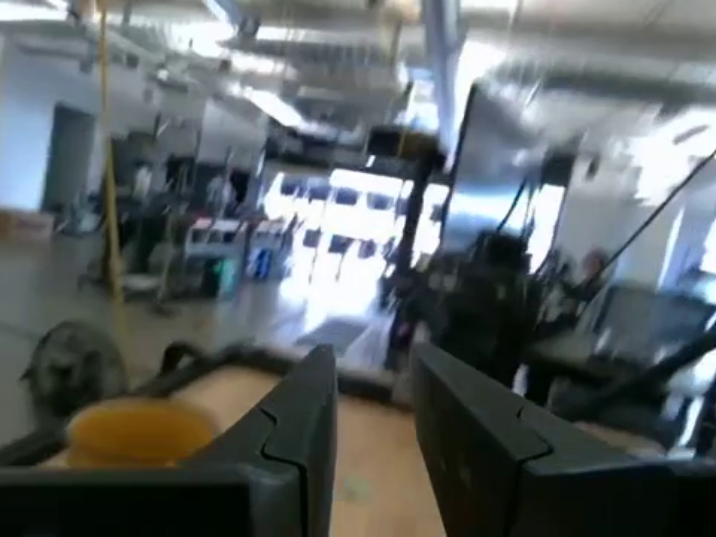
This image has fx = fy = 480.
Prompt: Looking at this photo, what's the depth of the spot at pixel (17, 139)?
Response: About 216.7in.

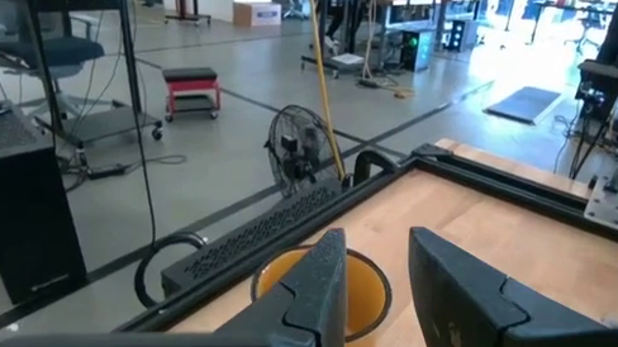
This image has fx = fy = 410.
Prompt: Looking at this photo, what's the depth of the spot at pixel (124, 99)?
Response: About 133.2in.

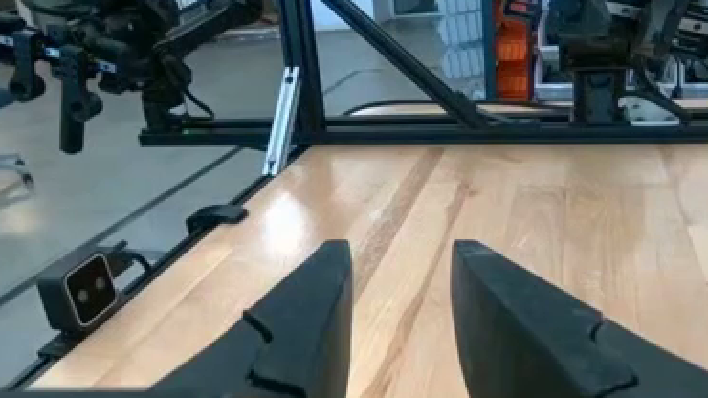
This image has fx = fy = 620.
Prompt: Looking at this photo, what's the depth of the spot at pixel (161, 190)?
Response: About 118.9in.

